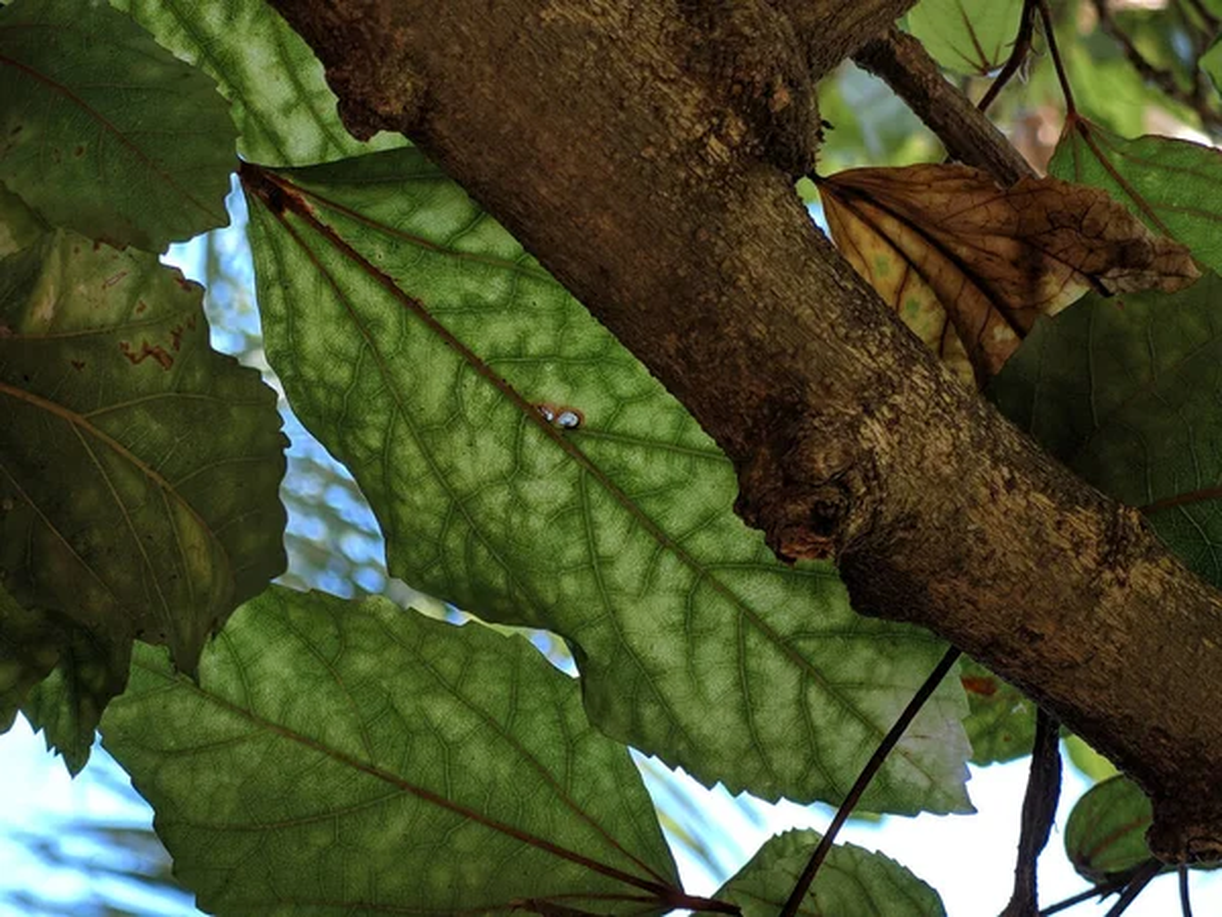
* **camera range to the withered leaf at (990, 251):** 14.3 in
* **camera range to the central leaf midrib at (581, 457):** 14.4 in
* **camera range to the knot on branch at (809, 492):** 11.6 in
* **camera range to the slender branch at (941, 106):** 15.3 in
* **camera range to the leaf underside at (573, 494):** 14.4 in
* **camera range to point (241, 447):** 12.8 in
